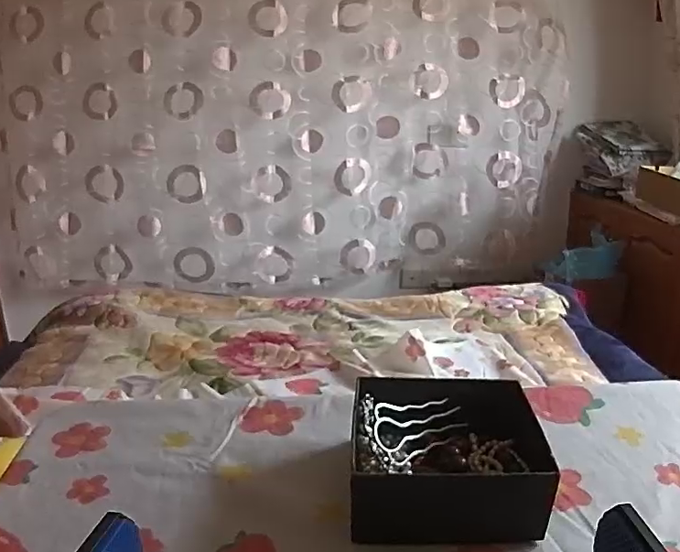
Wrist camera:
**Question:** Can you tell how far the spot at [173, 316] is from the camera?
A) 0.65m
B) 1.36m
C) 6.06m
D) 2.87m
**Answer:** B

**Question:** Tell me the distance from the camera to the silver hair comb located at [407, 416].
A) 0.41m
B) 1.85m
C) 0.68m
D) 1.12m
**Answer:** A

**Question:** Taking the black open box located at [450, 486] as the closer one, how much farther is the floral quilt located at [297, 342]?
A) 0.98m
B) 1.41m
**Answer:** A

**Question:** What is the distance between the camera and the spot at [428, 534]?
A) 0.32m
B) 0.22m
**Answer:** A

